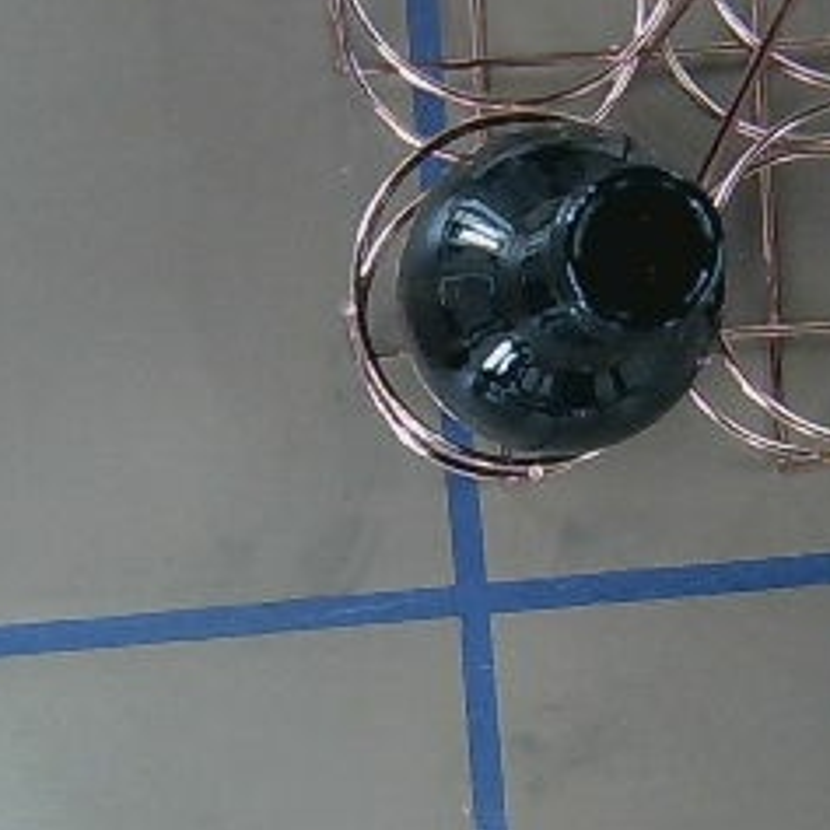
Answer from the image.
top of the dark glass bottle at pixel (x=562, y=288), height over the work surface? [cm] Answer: 25.7 centimetres
